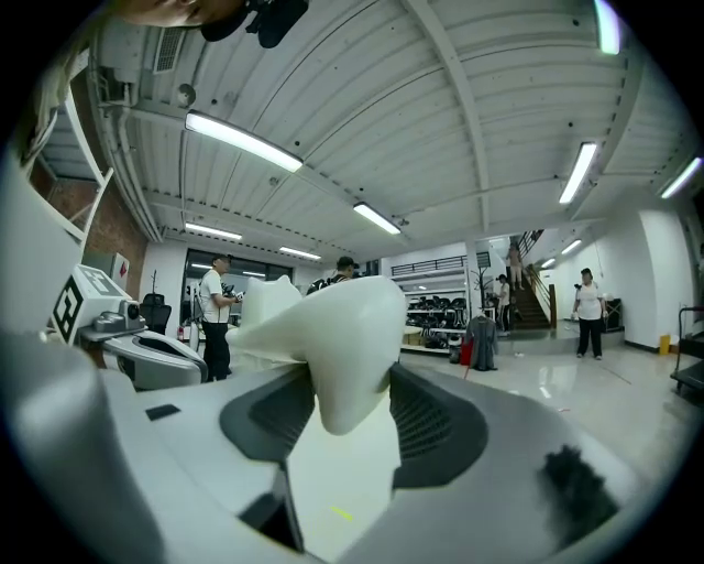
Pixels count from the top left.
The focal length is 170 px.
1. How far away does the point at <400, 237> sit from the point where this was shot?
381cm.
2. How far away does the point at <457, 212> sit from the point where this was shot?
275cm.
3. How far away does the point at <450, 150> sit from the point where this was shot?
151cm.
